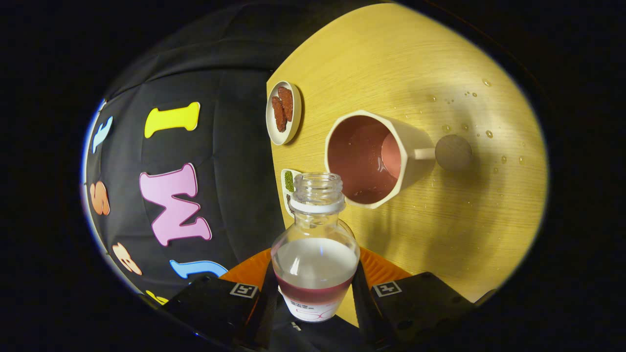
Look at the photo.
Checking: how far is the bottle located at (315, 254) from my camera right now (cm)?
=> ~8.3 centimetres
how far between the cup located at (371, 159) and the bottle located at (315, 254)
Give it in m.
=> ~0.142 metres
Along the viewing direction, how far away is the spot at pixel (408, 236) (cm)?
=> ~19.3 centimetres
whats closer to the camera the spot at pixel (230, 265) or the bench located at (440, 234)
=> the bench located at (440, 234)
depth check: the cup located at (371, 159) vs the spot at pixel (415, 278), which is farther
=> the cup located at (371, 159)
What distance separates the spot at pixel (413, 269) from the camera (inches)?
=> ~7.2 inches
